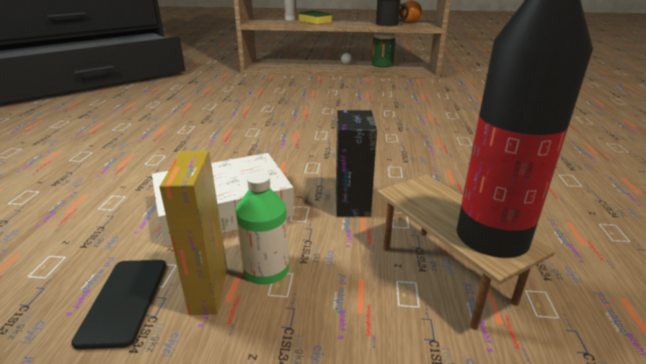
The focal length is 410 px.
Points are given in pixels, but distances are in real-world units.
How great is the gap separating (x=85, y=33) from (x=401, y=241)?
1407 millimetres

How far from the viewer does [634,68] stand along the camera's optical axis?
5.315 ft

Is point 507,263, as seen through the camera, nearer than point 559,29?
No

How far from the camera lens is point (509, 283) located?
58.5 cm

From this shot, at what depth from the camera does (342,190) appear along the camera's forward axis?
2.296 ft

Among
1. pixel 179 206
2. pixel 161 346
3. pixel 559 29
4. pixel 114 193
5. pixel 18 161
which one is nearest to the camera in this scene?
pixel 559 29

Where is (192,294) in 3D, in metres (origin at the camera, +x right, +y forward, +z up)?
(-0.164, 0.516, -0.141)

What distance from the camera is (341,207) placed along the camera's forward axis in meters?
0.717

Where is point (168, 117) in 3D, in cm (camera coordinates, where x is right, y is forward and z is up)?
(-43.4, 115.3, 18.1)

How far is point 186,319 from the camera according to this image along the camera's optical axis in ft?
1.732

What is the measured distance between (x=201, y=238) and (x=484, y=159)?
32.9 cm

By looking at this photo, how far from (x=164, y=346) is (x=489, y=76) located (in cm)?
47.7

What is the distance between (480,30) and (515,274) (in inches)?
87.50

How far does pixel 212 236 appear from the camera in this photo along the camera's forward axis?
20.42 inches

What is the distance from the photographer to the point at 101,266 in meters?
0.615

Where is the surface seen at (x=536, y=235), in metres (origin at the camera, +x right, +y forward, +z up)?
(0.354, 0.683, -0.088)

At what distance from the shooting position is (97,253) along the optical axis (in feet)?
2.107

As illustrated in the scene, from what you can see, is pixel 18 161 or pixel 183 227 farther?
pixel 18 161

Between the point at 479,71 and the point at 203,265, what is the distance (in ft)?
4.662

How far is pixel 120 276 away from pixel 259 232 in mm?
221

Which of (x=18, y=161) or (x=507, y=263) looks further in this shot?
(x=18, y=161)

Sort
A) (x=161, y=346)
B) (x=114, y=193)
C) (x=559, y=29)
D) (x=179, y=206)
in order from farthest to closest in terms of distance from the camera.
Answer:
(x=114, y=193)
(x=161, y=346)
(x=179, y=206)
(x=559, y=29)

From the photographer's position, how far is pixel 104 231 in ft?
2.268
